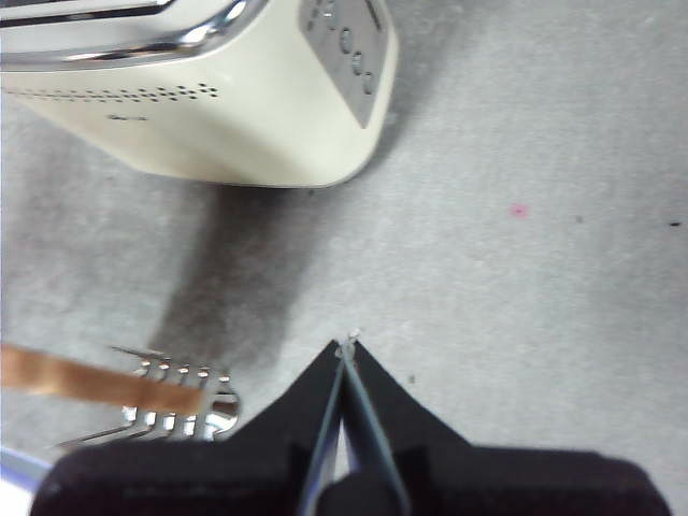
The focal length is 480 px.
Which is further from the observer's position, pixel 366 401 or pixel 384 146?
pixel 384 146

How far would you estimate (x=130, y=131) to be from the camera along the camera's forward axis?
12.60 inches

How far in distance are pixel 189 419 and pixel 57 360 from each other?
0.443 ft

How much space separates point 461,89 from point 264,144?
0.530 ft

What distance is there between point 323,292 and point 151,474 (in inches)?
11.98

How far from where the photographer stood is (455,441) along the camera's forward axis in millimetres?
81

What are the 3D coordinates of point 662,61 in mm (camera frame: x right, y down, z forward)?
(206, -129, 321)

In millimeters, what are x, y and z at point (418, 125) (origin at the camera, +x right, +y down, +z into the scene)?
(50, -100, 369)

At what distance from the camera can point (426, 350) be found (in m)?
0.322

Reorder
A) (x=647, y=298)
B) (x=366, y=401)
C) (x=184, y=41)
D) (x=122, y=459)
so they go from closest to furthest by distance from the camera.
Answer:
(x=122, y=459) → (x=366, y=401) → (x=184, y=41) → (x=647, y=298)

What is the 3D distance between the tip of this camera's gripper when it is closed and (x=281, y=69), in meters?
0.167

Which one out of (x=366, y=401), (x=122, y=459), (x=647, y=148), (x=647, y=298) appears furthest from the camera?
(x=647, y=148)

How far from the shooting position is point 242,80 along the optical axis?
0.783 ft

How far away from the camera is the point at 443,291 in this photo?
0.328 m

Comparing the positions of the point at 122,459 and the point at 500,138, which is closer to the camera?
the point at 122,459

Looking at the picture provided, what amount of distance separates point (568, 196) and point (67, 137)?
47.4cm

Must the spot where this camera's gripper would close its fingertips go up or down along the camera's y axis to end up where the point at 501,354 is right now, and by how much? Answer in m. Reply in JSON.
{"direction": "down", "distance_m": 0.036}

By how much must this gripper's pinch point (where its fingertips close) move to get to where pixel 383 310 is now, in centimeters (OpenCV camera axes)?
(2.2, 1.2, 20.5)

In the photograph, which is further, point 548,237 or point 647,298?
point 548,237

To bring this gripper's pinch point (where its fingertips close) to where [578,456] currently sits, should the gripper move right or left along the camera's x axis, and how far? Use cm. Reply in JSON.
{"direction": "right", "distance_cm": 2.8}

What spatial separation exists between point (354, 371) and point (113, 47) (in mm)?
208

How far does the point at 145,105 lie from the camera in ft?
0.900

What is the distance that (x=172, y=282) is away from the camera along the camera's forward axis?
1.329 feet

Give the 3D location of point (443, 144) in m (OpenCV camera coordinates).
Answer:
(0.067, -0.083, 0.358)

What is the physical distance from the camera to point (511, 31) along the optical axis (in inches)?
14.33

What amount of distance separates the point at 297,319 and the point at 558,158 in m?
0.214

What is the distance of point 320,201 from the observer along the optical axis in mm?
379
